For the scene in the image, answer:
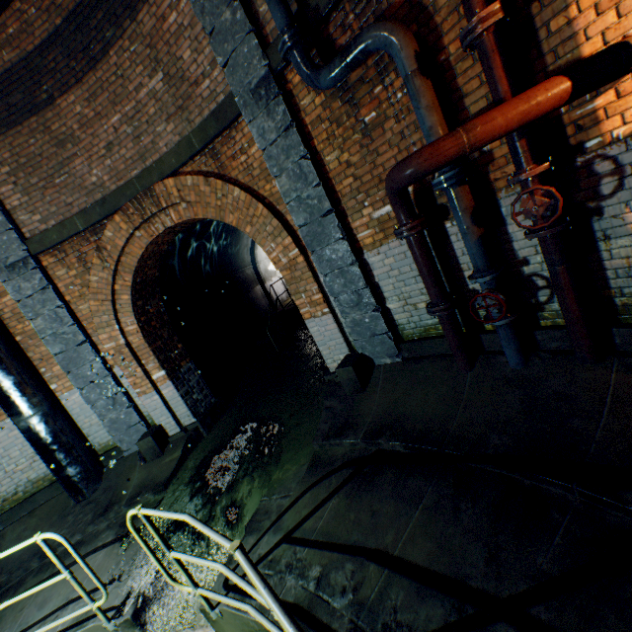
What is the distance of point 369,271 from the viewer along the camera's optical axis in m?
4.59

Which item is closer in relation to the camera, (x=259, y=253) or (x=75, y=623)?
(x=75, y=623)

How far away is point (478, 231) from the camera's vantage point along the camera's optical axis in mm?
3145

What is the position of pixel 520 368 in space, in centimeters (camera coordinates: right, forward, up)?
(225, 347, -58)

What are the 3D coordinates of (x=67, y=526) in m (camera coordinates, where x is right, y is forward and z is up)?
(-4.34, 5.52, -3.68)

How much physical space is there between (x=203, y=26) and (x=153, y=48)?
1.19 meters

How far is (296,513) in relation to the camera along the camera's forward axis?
3.56m

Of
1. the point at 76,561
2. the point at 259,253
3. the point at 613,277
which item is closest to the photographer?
the point at 613,277

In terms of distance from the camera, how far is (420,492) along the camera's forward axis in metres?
3.07

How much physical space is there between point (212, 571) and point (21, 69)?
825 cm

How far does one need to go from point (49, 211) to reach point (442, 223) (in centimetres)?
675

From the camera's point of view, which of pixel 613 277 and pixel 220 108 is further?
pixel 220 108

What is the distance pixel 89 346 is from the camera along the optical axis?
240 inches

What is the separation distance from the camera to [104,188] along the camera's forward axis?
5680 mm

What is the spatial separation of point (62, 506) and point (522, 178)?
28.6 feet

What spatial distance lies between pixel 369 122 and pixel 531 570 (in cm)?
433

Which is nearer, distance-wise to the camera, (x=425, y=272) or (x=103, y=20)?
(x=425, y=272)

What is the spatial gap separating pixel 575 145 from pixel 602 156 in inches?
8.5

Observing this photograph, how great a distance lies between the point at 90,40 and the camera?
4.98m

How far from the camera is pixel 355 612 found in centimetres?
237

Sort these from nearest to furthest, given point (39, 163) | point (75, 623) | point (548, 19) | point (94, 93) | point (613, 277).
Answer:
1. point (548, 19)
2. point (613, 277)
3. point (75, 623)
4. point (94, 93)
5. point (39, 163)

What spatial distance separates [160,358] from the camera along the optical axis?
21.5 ft

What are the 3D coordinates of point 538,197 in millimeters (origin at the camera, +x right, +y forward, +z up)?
(1758, 2494, 931)
